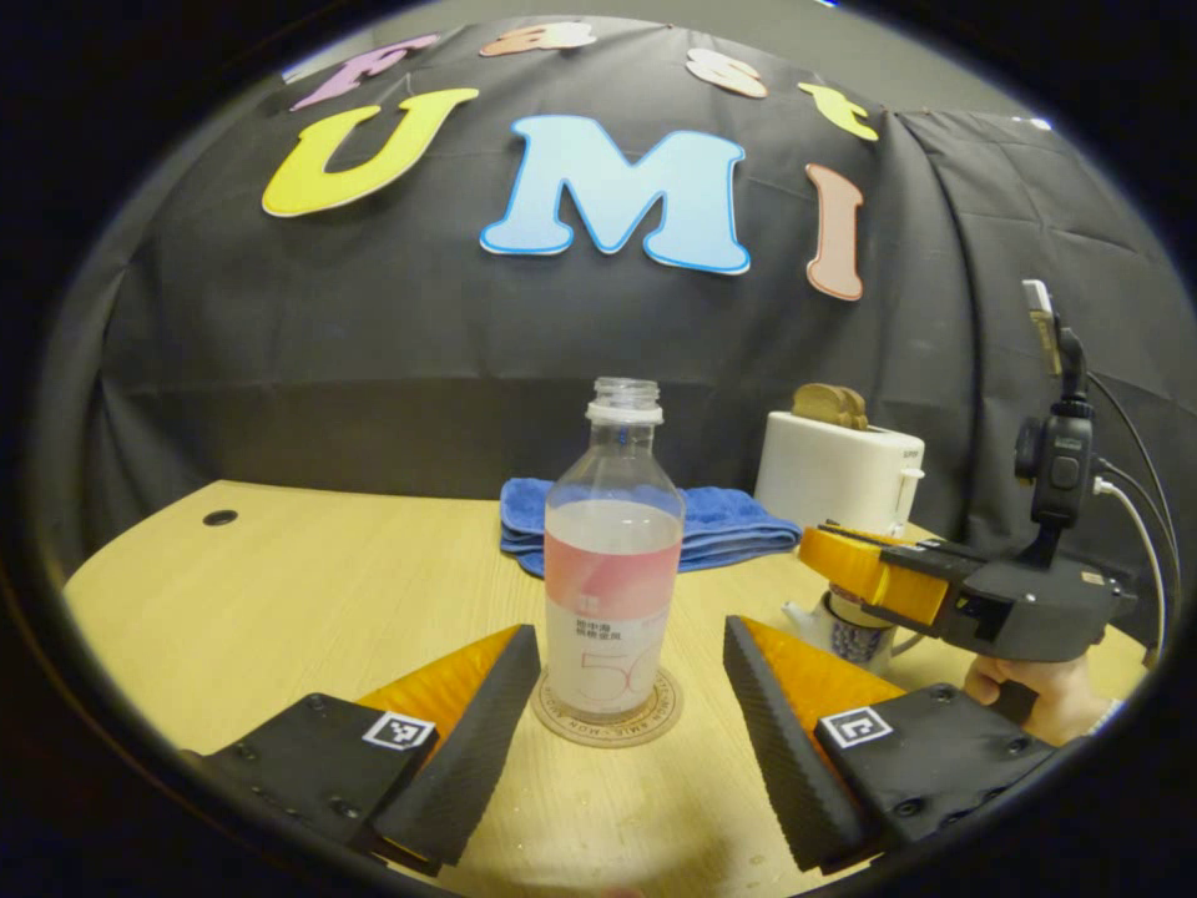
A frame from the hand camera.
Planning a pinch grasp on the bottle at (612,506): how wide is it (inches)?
2.1 inches.
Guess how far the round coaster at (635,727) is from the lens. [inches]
7.0 inches.
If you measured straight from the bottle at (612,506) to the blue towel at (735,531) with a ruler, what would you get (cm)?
32.6 centimetres.
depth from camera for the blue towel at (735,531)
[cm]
43.4 centimetres.
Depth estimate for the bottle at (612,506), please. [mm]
145 millimetres.
